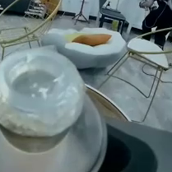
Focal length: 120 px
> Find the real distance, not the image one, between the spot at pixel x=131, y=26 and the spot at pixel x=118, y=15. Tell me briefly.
Just about 0.74 m.
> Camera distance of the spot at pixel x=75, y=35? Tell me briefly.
It's about 1.45 m away.
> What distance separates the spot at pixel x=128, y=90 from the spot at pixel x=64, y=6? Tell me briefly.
The distance is about 2.34 m.
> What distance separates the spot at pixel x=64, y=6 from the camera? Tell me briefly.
Its depth is about 2.49 m.
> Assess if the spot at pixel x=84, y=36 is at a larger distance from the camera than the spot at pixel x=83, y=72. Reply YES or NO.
NO
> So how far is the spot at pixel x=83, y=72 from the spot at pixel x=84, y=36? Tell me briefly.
I'd say 0.35 m.
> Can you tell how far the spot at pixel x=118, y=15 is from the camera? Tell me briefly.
It's about 1.84 m away.
